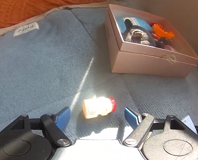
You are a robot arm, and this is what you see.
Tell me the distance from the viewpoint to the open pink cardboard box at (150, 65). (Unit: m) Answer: Roughly 0.192 m from the viewpoint.
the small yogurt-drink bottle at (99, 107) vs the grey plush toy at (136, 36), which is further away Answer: The grey plush toy is the more distant one.
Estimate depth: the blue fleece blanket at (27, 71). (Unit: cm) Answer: Around 19.0 cm.
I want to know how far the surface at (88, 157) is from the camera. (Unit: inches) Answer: 1.9 in, roughly.
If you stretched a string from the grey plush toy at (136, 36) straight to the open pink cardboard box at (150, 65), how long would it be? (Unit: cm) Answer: About 5.8 cm, straight-line.
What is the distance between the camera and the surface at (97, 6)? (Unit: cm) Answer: About 41.1 cm.
